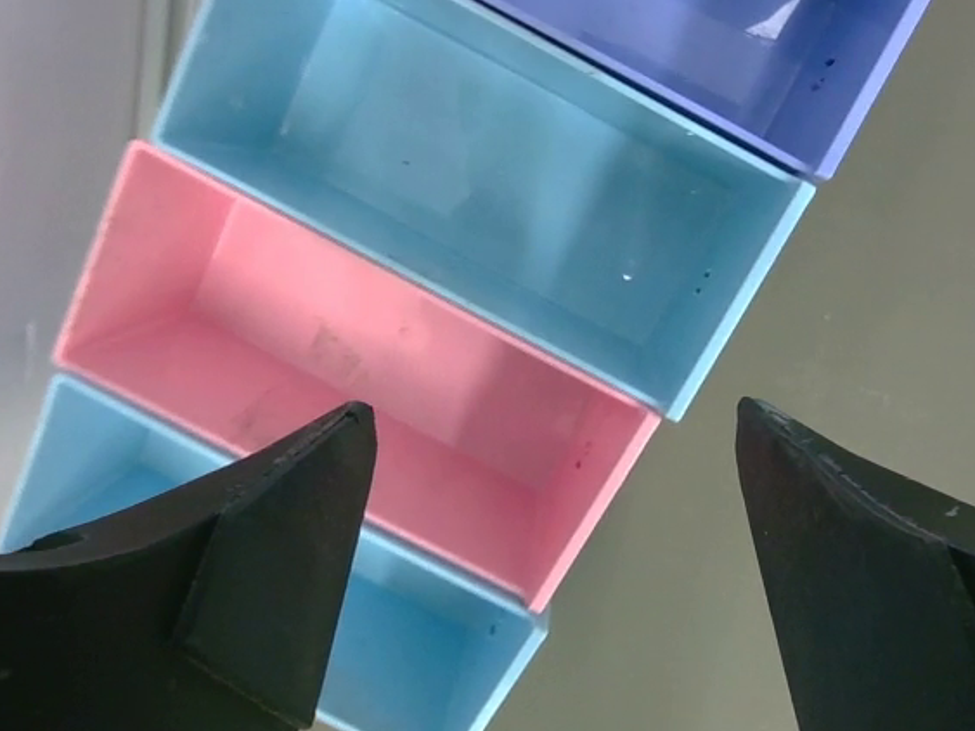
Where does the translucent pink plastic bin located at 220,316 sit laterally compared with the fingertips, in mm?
132 to the left
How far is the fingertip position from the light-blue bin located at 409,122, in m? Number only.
0.148
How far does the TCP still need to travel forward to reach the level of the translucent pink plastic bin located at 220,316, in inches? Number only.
3.7
